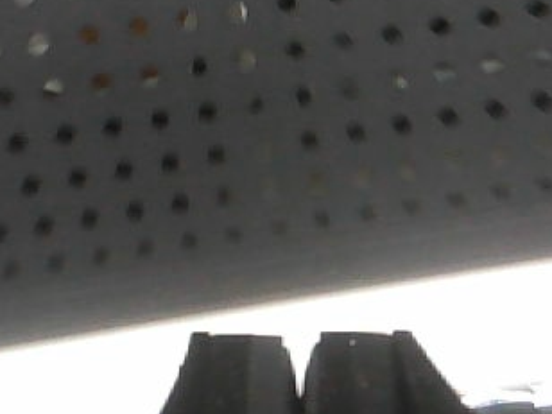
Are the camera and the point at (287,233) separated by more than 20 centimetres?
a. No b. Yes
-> b
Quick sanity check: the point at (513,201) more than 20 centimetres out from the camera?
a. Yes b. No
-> a
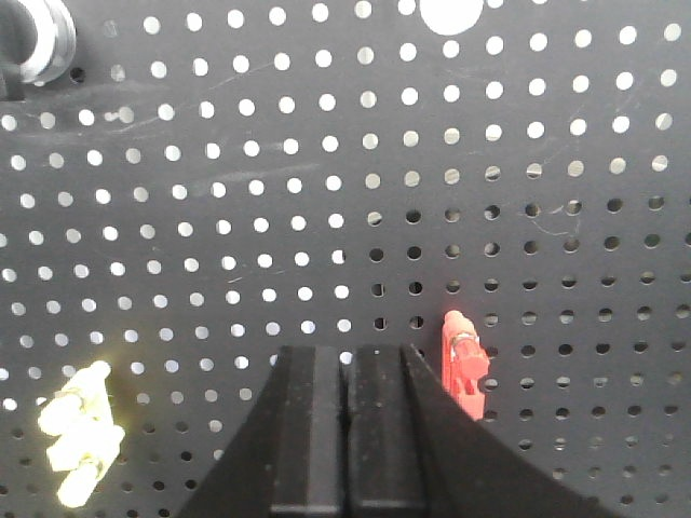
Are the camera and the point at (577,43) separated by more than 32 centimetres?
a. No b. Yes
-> a
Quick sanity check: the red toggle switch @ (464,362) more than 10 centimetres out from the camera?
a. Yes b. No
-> a
